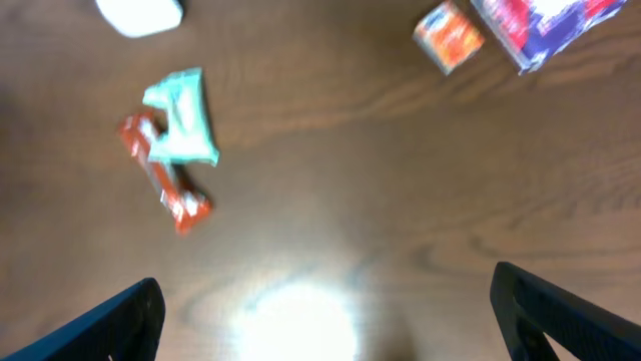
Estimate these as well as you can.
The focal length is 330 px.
Query: Should someone push the packet seen at (187, 205) rightward, as the camera sees it, to bring it within the gripper's reach?
Result: Yes.
Query: Would a gripper nudging the red-purple package seen at (535, 25) straight to the image's closest side edge push it right or left?
Result: Right.
Query: If the red-purple package seen at (535, 25) and the packet seen at (187, 205) traded places in a tray, with the red-purple package seen at (535, 25) moving to where the packet seen at (187, 205) is, which way in the image would the red-purple package seen at (535, 25) move, right or left?
Result: Left.
Query: If a horizontal line sweeps down the photo from its top edge, which would it touch first, the packet seen at (187, 205) or the red-purple package seen at (535, 25)?
Result: The red-purple package.
